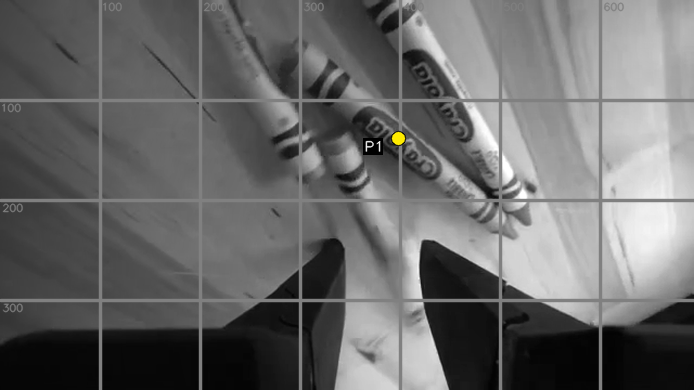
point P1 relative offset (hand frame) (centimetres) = right by 0; up by 4; back by 1
